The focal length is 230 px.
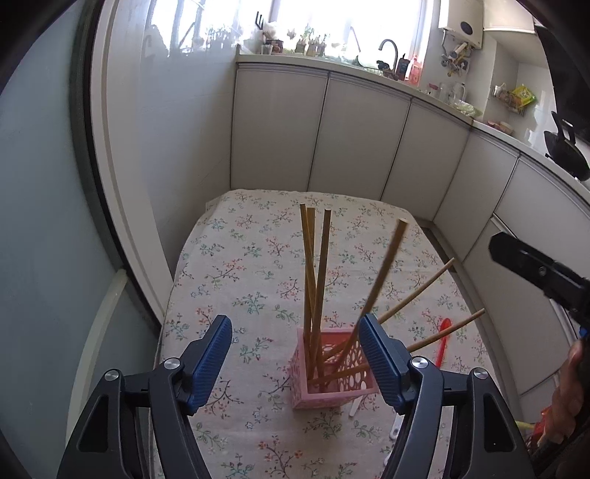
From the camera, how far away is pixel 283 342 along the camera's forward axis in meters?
0.320

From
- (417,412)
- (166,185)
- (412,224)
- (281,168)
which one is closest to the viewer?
(417,412)

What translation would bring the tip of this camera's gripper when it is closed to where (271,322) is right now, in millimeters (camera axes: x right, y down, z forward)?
(-38, 63, 210)

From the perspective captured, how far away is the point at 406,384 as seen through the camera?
0.213 feet

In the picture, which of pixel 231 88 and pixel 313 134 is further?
pixel 313 134

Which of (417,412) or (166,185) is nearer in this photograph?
(417,412)

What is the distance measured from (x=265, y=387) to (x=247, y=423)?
0.188 ft

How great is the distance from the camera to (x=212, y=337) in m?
0.091

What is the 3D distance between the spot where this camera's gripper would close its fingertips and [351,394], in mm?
119

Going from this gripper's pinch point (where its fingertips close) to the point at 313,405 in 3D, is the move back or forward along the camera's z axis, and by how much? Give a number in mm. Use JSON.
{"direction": "forward", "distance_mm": 101}

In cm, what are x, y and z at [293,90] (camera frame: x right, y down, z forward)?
(-1.3, -73.5, 79.3)

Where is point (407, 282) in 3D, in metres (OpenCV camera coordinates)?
(0.242, 0.052, 0.453)

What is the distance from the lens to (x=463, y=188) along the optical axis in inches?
36.97

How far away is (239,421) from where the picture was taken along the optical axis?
0.224m

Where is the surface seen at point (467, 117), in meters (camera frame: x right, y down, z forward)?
(0.892, -0.740, 0.755)

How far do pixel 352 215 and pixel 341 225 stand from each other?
6.8 centimetres

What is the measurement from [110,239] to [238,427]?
0.860 ft

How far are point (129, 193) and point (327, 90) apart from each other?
950mm

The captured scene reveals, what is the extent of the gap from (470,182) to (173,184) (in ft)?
4.274

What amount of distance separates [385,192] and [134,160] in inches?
46.53

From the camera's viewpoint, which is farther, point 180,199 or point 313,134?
point 313,134

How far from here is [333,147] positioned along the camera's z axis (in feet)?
3.201

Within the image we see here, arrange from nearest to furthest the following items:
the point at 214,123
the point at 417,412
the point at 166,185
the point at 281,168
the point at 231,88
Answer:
the point at 417,412
the point at 166,185
the point at 214,123
the point at 231,88
the point at 281,168

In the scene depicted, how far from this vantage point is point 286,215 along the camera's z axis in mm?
565

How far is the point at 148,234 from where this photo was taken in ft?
0.814

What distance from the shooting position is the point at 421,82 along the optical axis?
105.8 centimetres

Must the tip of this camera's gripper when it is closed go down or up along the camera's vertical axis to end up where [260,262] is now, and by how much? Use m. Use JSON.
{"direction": "up", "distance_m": 0.028}
